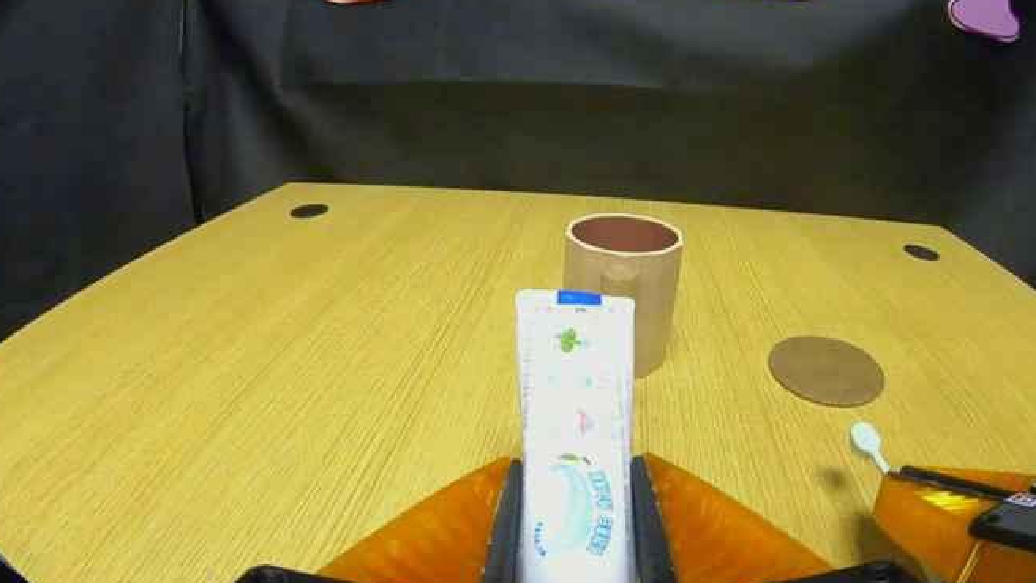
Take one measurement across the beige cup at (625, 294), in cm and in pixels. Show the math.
Real size ≈ 6.6 cm
Edge pixels: (564, 285), (673, 302)
Apparent size = √((673 - 564)² + (302 - 285)²) = 110 px
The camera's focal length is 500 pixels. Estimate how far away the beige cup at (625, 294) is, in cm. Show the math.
Distance from the camera = focal length × real size / apparent size = 500 × 6.6 / 110 = 30.0 cm
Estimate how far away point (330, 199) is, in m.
0.627
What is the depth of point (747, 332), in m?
0.360
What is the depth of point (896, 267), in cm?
47.7
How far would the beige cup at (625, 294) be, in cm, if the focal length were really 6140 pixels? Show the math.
Distance from the camera = focal length × real size / apparent size = 6140 × 6.6 / 110 = 368.4 cm
